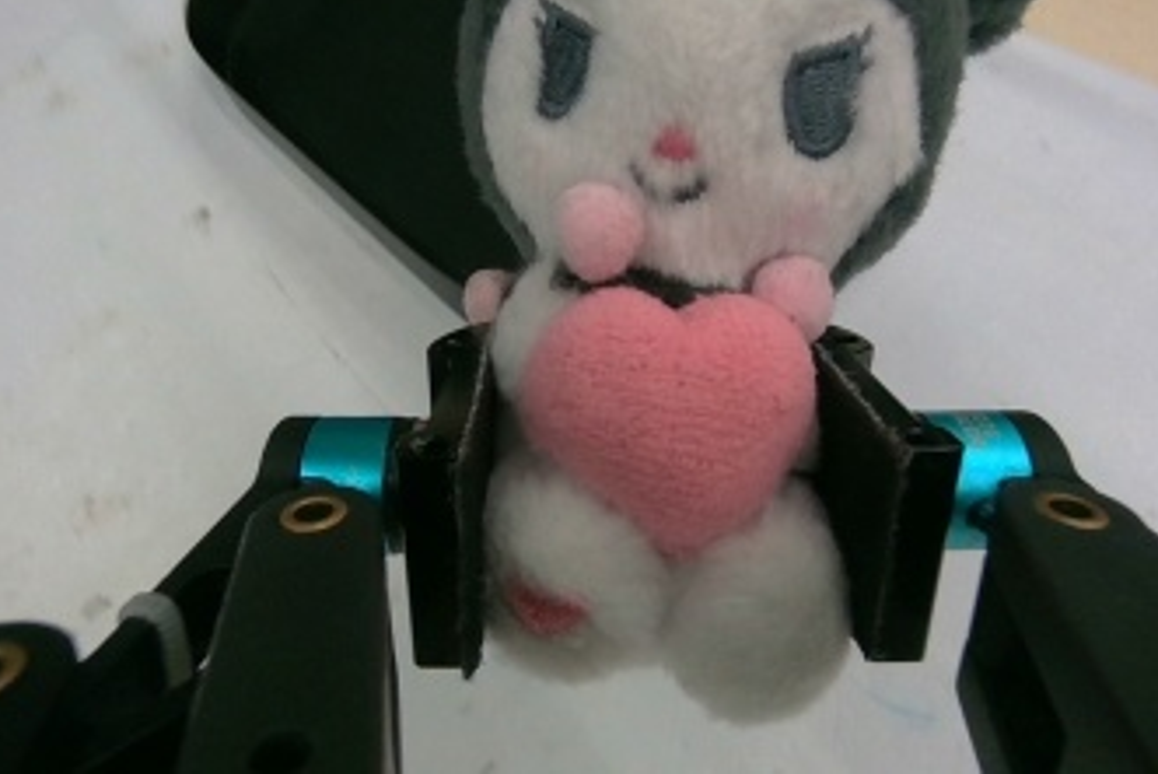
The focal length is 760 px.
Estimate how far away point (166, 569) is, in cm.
22.4
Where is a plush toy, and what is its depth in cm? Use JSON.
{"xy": [708, 75], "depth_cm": 6.1}
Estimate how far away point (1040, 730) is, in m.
0.06
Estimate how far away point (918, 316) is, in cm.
21.6
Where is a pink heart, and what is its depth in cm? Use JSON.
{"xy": [669, 394], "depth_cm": 5.8}
